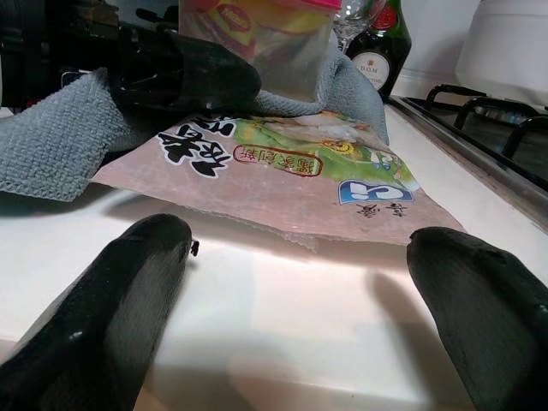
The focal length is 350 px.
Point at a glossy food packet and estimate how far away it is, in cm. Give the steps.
Location: (291, 183)
Opposite edges: (102, 168), (417, 181)
Apparent span = √((417 - 102)² + (181 - 168)²) = 315 px
Physical span ≈ 13.0 cm
Depth = focal length × physical span / apparent span = 350 × 13.0 / 315 = 14.4 cm
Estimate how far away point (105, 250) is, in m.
0.071
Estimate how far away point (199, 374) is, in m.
0.079
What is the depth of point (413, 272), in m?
0.101
